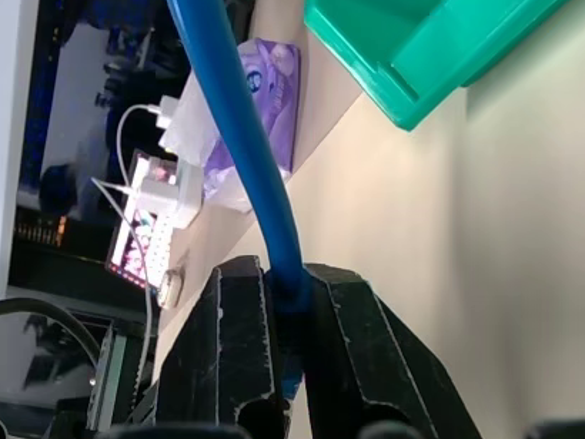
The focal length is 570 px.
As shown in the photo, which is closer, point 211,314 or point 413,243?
point 211,314

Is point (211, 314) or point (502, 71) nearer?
point (211, 314)

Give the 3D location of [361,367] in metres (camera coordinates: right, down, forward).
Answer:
(0.009, 0.019, 0.072)

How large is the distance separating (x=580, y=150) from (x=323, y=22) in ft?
0.368

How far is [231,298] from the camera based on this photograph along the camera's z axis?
0.263 ft

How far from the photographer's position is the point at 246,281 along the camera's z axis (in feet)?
0.276

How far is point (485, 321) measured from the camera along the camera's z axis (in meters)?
0.194

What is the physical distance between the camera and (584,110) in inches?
7.09

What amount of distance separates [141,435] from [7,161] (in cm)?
109.0

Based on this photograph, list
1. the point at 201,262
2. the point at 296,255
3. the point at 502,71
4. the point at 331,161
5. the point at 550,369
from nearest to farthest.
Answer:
the point at 296,255 → the point at 550,369 → the point at 502,71 → the point at 331,161 → the point at 201,262

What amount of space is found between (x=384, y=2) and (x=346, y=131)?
0.344 ft

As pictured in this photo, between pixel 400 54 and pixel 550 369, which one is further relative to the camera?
pixel 400 54

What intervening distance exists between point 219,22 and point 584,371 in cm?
13.9

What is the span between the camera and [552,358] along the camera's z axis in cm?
16.6

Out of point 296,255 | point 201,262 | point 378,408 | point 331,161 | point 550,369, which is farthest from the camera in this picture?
point 201,262

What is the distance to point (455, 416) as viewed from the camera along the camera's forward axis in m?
0.070

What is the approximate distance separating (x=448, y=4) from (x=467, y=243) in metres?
0.082

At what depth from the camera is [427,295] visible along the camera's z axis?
0.225m

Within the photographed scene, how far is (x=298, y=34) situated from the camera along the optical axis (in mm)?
482

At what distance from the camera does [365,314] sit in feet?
0.270

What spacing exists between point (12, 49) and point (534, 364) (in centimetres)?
91.6

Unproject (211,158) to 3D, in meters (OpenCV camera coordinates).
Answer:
(-0.063, -0.047, 0.440)

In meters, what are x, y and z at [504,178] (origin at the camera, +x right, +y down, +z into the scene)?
(0.072, -0.014, 0.203)
